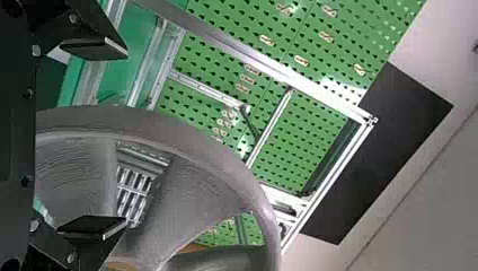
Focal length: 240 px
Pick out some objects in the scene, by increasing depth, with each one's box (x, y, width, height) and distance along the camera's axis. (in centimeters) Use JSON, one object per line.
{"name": "aluminum profile frame", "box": [133, 0, 245, 253], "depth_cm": 31.5}
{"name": "aluminum profile frame", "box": [126, 18, 42, 89], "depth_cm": 65.6}
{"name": "aluminum profile frame", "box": [147, 27, 39, 84], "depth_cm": 107.7}
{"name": "aluminum profile frame", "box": [168, 70, 83, 43], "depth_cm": 111.1}
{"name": "green perforated pegboard", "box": [175, 0, 249, 195], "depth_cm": 119.6}
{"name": "black flat panel", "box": [302, 63, 151, 182], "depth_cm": 146.4}
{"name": "green perforated pegboard", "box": [195, 219, 44, 27], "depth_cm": 151.9}

